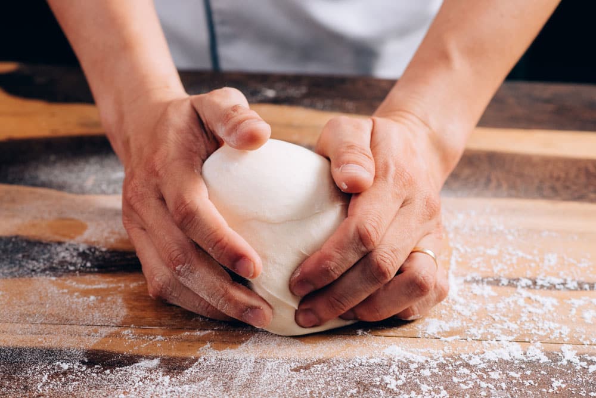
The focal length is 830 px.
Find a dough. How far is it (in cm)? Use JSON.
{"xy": [278, 215], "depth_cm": 58.2}
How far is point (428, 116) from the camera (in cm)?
67.2
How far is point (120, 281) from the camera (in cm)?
64.3
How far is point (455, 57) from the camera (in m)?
0.698
